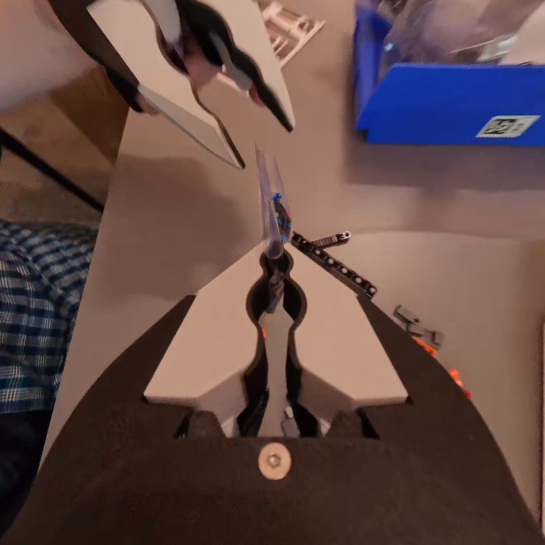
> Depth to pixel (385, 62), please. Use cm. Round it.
24 centimetres
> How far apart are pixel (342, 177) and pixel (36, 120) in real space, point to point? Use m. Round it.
1.80 metres
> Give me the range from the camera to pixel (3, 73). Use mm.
245 millimetres
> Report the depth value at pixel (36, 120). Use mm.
1415 millimetres
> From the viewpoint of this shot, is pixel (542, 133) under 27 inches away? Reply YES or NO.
YES
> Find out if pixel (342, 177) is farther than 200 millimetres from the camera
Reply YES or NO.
YES
